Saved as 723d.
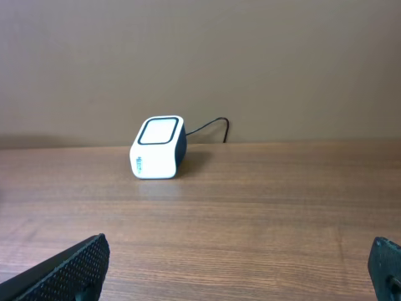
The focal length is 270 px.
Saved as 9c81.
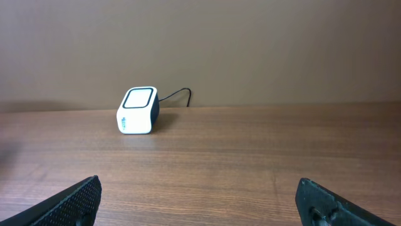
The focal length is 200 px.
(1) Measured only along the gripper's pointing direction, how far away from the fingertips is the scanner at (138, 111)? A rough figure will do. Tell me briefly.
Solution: Estimated 39 cm.
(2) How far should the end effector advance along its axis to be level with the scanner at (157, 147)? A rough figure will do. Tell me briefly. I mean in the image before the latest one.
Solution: The scanner at (157, 147) is 39 cm ahead.
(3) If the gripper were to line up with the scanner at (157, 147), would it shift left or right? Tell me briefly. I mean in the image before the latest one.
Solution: Left.
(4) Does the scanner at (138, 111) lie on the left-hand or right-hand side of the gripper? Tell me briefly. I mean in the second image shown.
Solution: Left for the scanner at (138, 111).
